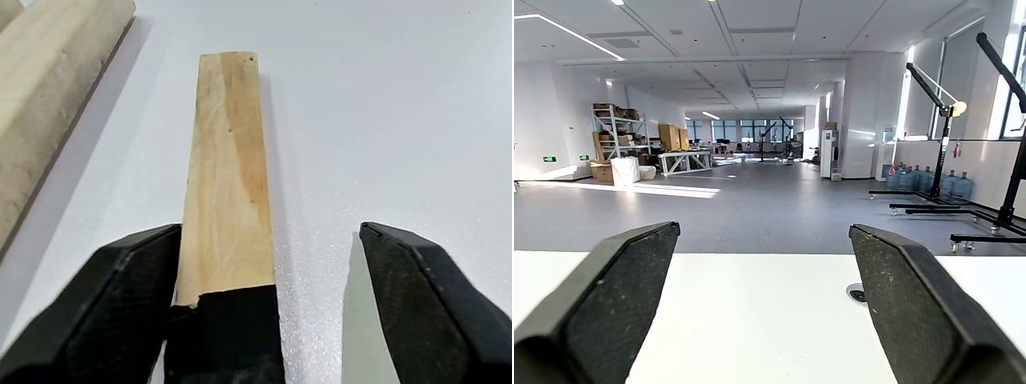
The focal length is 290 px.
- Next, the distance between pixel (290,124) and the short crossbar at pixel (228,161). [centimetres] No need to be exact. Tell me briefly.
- As the crow flies, pixel (290,124) to the short crossbar at pixel (228,161) is 5cm.
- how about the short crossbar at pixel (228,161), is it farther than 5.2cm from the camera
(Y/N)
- Y
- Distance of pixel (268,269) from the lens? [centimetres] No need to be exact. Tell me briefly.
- From the viewpoint of this photo, pixel (268,269) is 8cm away.
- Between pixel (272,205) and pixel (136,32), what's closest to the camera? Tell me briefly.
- Checking pixel (272,205) against pixel (136,32), the one with less depth is pixel (272,205).
